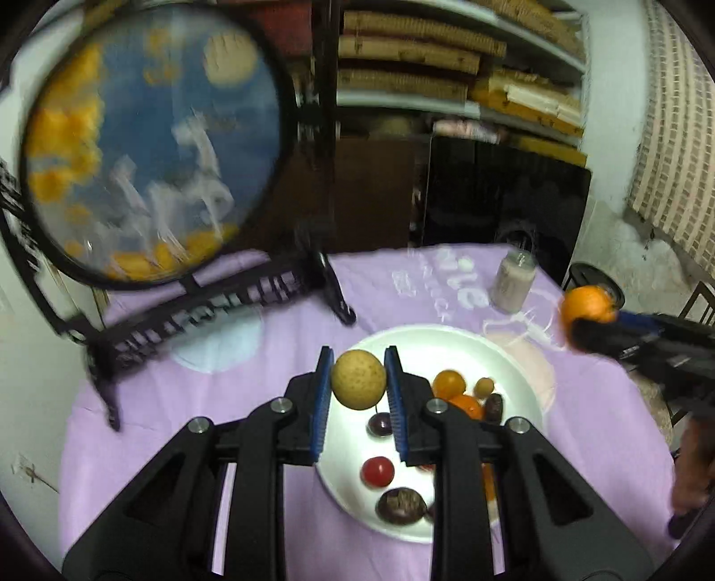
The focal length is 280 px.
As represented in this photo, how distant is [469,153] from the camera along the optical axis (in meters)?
2.000

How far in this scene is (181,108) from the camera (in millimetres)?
170

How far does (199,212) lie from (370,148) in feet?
2.646

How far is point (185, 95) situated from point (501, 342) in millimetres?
489

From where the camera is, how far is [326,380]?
9.8 centimetres

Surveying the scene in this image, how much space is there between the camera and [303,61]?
0.212 metres

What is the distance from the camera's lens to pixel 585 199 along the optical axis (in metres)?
1.024

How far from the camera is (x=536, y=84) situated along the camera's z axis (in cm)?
85.3

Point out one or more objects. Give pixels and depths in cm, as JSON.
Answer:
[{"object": "yellow-brown fruit", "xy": [358, 379], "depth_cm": 10.0}]

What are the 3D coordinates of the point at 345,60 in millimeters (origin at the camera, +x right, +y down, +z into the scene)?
(-42, -782, 725)

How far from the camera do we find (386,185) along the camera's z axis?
99.1 cm

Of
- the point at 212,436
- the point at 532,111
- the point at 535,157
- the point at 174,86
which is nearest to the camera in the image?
the point at 212,436

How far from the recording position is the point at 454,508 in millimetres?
41

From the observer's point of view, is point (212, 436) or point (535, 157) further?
point (535, 157)

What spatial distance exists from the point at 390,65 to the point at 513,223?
837 millimetres

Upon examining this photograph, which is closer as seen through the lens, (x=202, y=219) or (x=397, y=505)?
(x=397, y=505)

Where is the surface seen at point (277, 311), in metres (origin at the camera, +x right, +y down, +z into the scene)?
(-0.121, 0.042, 0.402)

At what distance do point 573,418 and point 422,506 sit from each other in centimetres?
24.4
